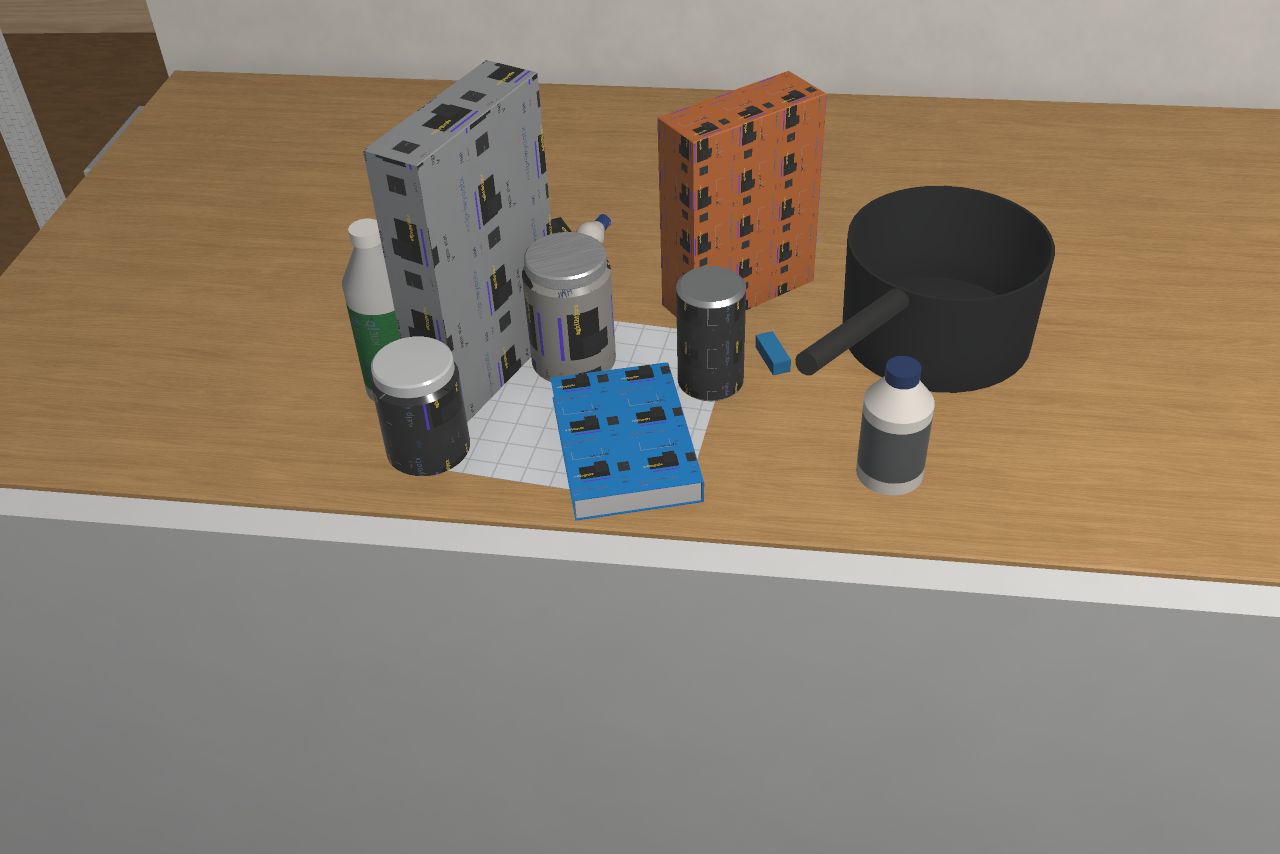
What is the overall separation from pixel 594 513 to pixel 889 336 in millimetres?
342

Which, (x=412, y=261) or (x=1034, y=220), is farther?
(x=1034, y=220)

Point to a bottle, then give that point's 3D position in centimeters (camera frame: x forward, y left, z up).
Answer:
[895,429], at (112.5, -22.2, -0.2)

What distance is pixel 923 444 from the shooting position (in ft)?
3.77

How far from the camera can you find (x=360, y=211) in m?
1.56

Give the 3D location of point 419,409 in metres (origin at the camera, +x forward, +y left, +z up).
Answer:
(1.153, 0.196, 0.016)

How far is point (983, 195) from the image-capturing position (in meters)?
1.34

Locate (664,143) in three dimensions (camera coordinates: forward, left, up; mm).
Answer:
(1257, -24, 275)

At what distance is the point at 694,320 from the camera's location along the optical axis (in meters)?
1.22

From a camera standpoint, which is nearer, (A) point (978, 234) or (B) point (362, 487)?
(B) point (362, 487)

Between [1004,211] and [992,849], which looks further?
[1004,211]

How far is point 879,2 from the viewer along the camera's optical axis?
1646mm

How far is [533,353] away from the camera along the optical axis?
1.30m

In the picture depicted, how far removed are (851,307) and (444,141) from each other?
446 mm

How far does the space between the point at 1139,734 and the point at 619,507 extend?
0.55 meters

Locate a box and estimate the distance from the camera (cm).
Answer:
[465,220], 115.4 cm

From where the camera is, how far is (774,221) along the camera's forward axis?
1.33m

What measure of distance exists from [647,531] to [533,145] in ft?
1.24

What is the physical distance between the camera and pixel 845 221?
4.955 ft
